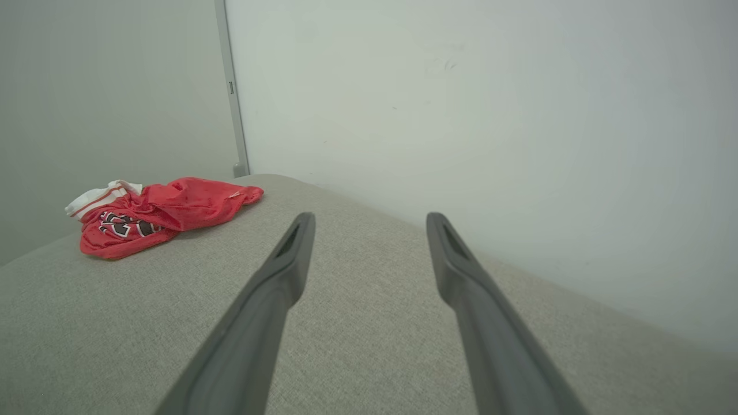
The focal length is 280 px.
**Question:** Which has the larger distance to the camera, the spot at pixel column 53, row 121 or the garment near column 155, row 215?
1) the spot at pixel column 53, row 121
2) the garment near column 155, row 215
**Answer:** 1

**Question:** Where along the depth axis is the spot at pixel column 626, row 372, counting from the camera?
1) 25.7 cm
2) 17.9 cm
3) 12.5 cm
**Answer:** 1

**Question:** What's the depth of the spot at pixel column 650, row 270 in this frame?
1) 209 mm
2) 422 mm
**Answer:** 2

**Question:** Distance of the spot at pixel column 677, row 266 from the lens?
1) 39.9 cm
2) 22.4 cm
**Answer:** 1

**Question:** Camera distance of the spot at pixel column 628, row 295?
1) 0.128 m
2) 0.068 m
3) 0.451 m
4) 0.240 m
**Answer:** 3

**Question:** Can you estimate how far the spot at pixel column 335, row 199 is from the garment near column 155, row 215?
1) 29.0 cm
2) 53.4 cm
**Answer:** 1

